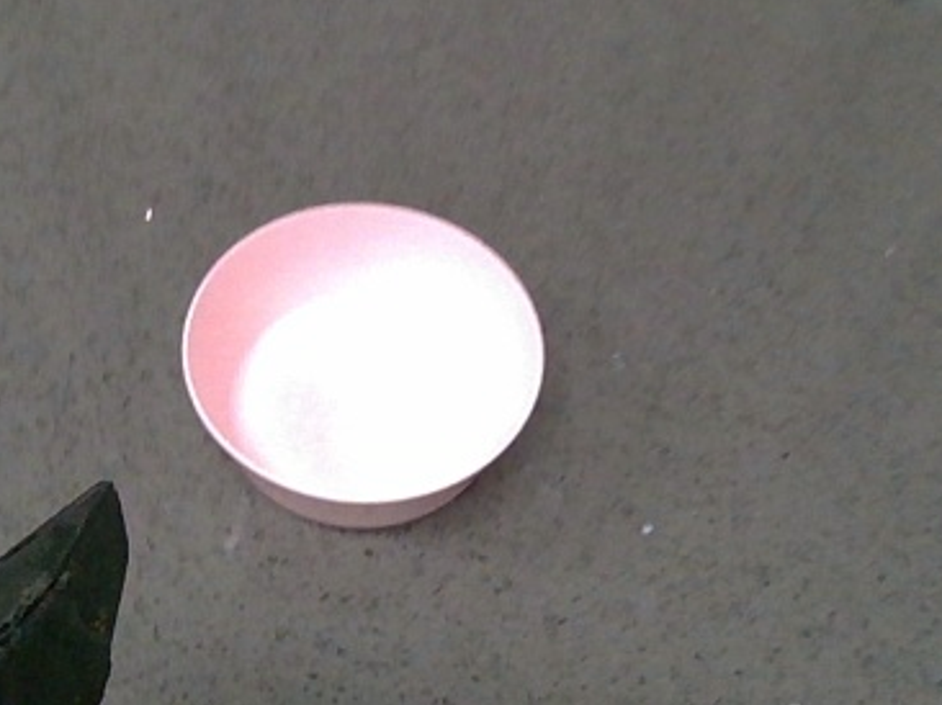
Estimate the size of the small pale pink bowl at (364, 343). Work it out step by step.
Real size ≈ 11.5 cm
Edges: (249, 234), (474, 474)
Size in the image = √((474 − 249)² + (474 − 234)²) = 329 px
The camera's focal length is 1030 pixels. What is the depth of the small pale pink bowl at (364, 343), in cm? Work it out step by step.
Distance from the camera = focal length × real size / size in the image = 1030 × 11.5 / 329 = 36.0 cm
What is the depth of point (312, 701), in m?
0.313
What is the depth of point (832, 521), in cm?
36.8
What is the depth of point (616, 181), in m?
0.468
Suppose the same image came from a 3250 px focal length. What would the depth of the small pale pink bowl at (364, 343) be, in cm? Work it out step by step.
Distance from the camera = focal length × real size / size in the image = 3250 × 11.5 / 329 = 113.6 cm
